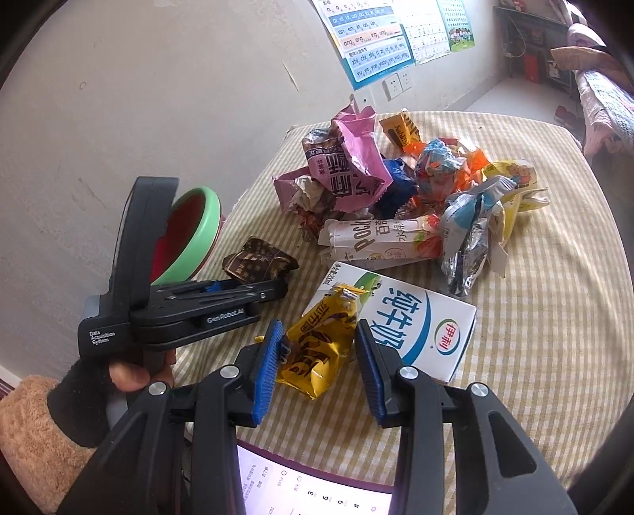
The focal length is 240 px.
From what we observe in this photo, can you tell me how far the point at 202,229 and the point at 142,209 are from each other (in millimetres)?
227

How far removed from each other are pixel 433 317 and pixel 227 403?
0.119 m

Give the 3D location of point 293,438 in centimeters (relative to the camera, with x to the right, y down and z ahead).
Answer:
(-1.9, 13.7, 15.9)

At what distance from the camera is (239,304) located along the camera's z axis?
5.88 inches

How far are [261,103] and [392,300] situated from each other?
63.0cm

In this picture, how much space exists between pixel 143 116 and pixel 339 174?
0.532 metres

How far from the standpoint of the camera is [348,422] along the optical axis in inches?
6.04

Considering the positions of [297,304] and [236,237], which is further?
[236,237]

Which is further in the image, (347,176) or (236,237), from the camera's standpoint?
(236,237)

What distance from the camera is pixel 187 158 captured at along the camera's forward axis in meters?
0.509

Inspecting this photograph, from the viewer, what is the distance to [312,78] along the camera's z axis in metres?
0.562

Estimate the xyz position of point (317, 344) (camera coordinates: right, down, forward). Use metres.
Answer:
(0.000, 0.037, 0.114)

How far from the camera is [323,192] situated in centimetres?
21.4

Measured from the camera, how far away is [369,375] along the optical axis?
3.33 inches

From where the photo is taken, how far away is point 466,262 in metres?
0.144

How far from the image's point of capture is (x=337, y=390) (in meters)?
0.170

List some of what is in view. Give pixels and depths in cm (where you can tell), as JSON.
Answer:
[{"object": "lit screen", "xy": [309, 487]}, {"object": "yellow snack wrapper", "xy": [321, 341], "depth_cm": 11.4}, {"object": "white milk carton", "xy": [416, 321], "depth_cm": 13.5}]

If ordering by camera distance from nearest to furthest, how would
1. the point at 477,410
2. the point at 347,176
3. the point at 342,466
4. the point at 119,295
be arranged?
the point at 477,410, the point at 119,295, the point at 342,466, the point at 347,176
